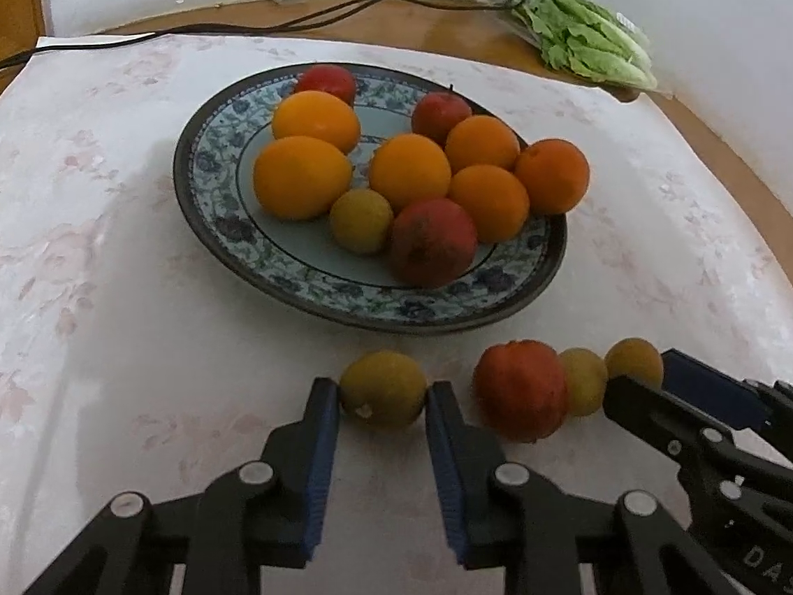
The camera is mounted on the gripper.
Could you work out the distance between the patterned plate at pixel (296, 263) and the small yellow-green fruit at pixel (587, 377)?
110mm
In this image, is the red fruit at pixel (432, 231) narrower than 40mm? Return a boolean.
true
Where along the depth axis is the small yellow-green fruit at pixel (587, 377), counting from the camera?
131mm
